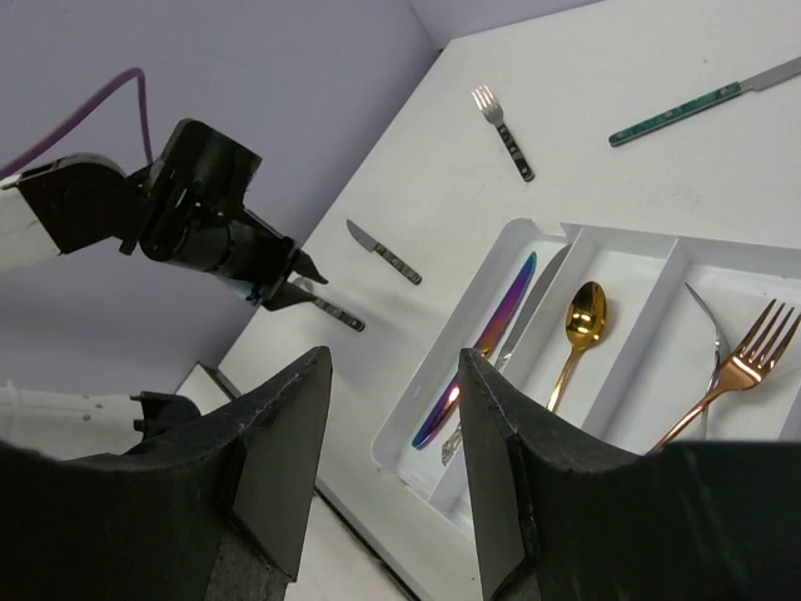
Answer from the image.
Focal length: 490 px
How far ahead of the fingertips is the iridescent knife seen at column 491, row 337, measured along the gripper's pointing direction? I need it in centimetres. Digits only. 18.3
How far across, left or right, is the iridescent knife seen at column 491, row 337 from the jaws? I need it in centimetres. right: 7.8
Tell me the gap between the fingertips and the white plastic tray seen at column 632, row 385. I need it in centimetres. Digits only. 26.8
